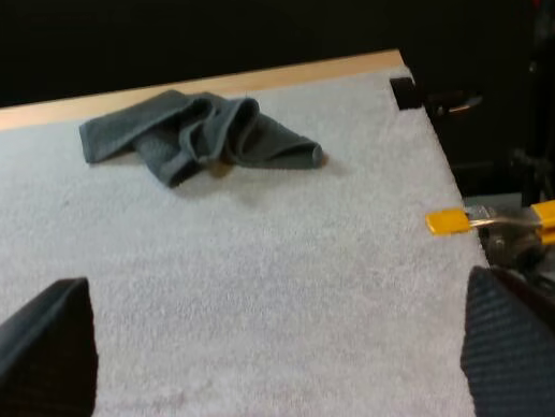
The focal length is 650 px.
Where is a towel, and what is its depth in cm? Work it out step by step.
Pixel: (179, 132)
Endpoints: (83, 149), (279, 124)
Apparent size = sqrt((279 - 83)^2 + (149 - 124)^2) = 198 px
Physical size ≈ 22.8 cm
Distance = focal length * physical size / apparent size = 650 * 22.8 / 198 = 74.8 cm
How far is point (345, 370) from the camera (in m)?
0.494
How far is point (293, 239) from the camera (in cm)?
60.9
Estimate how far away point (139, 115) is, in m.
0.772
